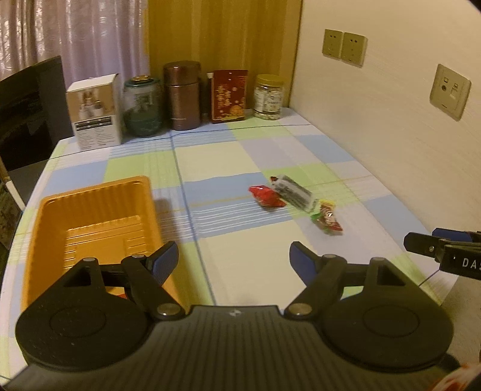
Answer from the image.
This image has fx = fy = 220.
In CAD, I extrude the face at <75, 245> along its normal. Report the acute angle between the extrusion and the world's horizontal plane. 87 degrees
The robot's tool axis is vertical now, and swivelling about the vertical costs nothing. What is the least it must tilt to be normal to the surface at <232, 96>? 89 degrees
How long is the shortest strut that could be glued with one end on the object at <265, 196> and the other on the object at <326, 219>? 0.06 m
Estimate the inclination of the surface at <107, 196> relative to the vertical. 14 degrees
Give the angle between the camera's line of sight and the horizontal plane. 42 degrees
